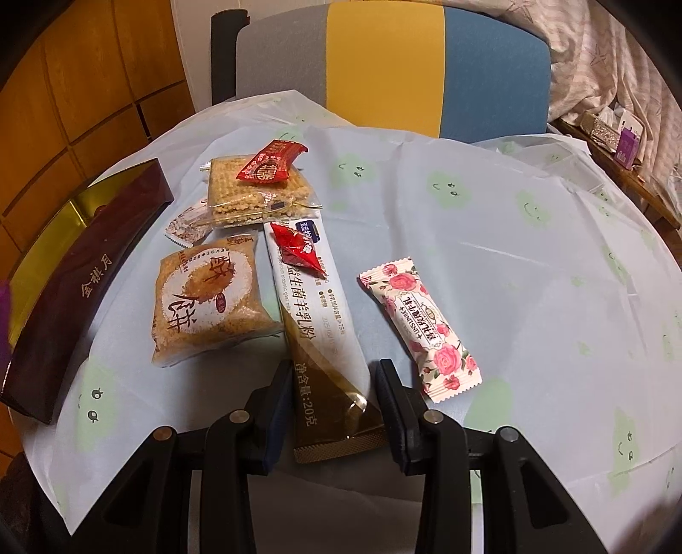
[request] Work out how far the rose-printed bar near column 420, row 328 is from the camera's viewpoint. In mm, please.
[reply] 123 millimeters.
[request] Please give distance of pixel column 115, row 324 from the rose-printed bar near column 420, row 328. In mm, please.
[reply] 200 millimeters.
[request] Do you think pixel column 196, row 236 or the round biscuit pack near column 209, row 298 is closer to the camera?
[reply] The round biscuit pack near column 209, row 298.
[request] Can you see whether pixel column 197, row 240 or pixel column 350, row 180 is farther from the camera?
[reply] Pixel column 350, row 180.
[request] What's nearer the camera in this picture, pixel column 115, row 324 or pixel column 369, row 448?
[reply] Pixel column 369, row 448.
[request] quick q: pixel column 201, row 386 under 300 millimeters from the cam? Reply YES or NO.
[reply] YES.
